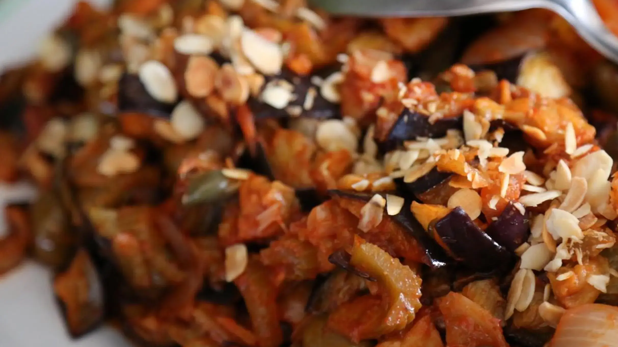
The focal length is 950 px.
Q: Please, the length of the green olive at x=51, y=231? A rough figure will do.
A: 2 cm.
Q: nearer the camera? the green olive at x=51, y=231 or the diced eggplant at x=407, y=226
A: The diced eggplant is in front.
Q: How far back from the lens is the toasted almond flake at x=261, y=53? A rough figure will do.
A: The toasted almond flake at x=261, y=53 sits about 25 cm away.
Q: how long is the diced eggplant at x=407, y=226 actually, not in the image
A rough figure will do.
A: About 3 cm.
